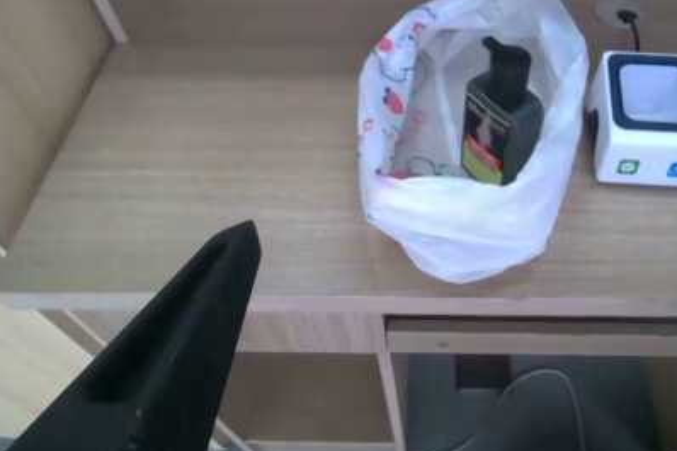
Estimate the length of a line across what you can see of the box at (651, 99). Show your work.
Real span ≈ 12.5 cm
Edge pixels: (651, 53), (651, 184)
Span in the image = 184 − 53 = 131 px
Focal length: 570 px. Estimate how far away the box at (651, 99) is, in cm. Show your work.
Distance = focal length × real span / span in the image = 570 × 12.5 / 131 = 54.4 cm
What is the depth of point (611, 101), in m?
0.505
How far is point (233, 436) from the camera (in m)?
0.946
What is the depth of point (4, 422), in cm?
97.2
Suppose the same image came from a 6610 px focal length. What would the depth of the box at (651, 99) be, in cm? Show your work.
Distance = focal length × real span / span in the image = 6610 × 12.5 / 131 = 630.7 cm
